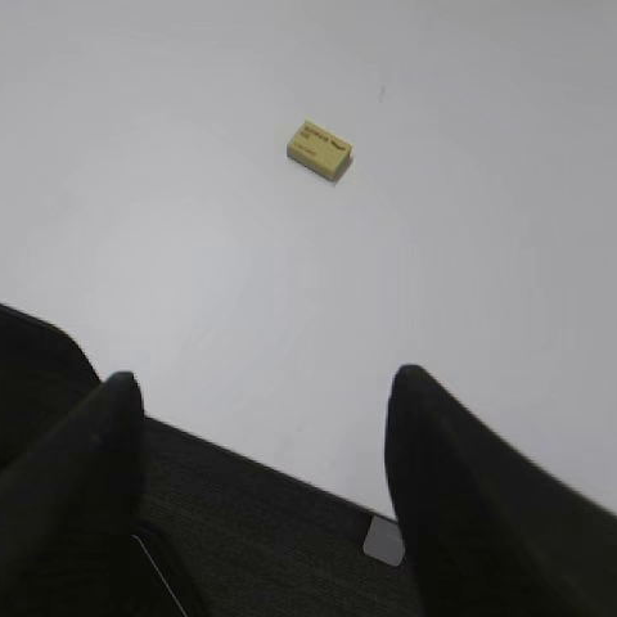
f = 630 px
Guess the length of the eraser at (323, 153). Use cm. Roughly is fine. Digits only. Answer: 3
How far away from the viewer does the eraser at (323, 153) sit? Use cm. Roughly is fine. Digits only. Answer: 36
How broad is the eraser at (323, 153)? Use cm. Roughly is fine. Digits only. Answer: 2
